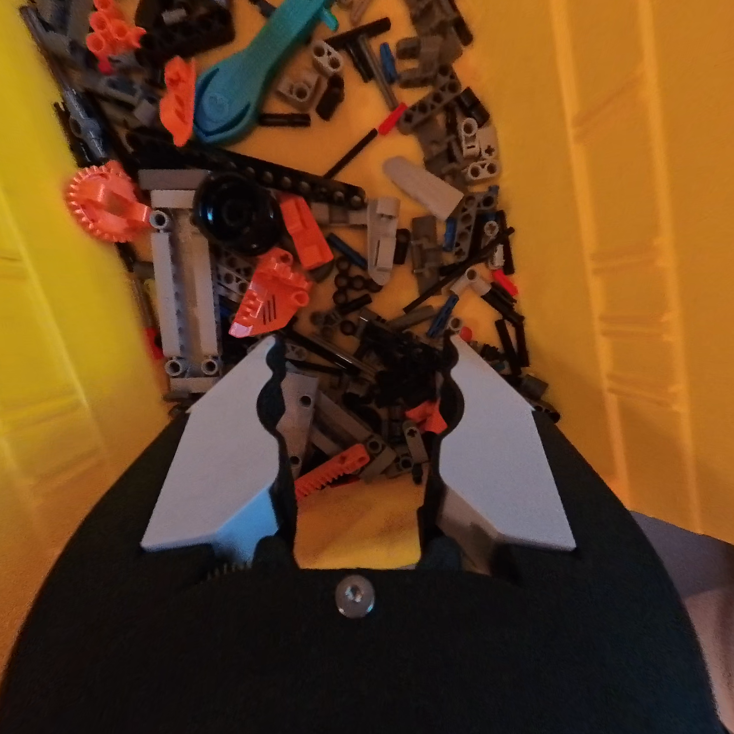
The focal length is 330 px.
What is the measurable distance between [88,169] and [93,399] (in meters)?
0.091

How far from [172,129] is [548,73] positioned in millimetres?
145

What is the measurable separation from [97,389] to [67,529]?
48 mm

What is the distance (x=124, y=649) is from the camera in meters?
0.045

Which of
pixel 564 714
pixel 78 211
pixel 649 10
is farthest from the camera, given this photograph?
pixel 78 211

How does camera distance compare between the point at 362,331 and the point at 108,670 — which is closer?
the point at 108,670

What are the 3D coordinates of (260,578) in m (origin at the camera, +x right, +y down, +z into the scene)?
(-0.017, 0.033, 0.053)

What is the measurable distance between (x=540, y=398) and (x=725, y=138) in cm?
11.4

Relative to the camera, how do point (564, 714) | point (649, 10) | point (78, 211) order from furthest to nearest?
point (78, 211), point (649, 10), point (564, 714)

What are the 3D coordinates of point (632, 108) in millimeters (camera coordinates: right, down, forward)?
(78, -76, 98)

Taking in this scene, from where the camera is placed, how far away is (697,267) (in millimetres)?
93

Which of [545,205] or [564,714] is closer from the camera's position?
[564,714]

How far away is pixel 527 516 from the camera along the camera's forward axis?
6.5 cm

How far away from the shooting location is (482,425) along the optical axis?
86 mm

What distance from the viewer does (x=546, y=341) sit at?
16.0cm

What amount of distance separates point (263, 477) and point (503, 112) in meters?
0.177

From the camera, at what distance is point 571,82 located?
0.113 meters

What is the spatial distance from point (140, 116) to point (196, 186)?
0.106ft

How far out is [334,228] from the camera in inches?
6.37

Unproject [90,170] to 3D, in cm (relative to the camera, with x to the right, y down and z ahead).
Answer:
(-11.5, -8.2, 13.7)

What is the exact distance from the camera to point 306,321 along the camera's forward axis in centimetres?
16.8

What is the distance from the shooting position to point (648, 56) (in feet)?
0.297

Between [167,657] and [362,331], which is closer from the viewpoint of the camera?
[167,657]
